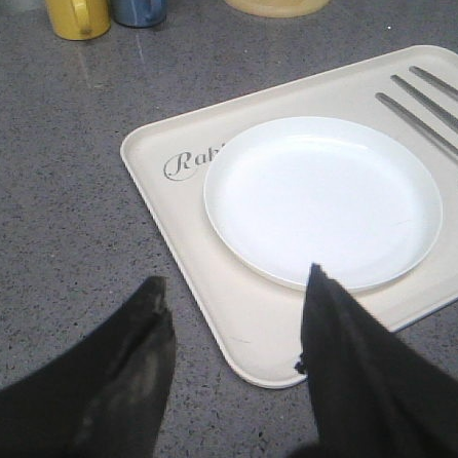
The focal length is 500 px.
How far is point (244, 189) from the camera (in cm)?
41.5
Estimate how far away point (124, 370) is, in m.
0.081
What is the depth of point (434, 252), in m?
0.377
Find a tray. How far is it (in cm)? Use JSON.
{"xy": [253, 312], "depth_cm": 33.9}
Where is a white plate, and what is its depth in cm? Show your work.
Location: (302, 191)
Endpoints: (205, 198), (441, 207)
Apparent size = √((441 - 205)² + (207 - 198)²) = 236 px
True size ≈ 18.2 cm
Distance from the camera = focal length · true size / apparent size = 500 · 18.2 / 236 = 38.6 cm
